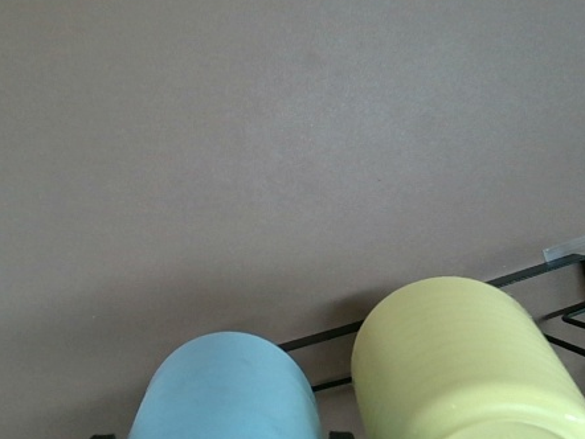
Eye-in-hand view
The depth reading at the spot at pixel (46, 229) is 27 centimeters.
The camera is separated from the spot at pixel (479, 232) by 29 centimeters.
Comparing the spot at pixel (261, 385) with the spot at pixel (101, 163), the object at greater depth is the spot at pixel (101, 163).
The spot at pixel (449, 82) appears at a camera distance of 29 centimeters.
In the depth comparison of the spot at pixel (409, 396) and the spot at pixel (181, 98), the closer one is the spot at pixel (409, 396).
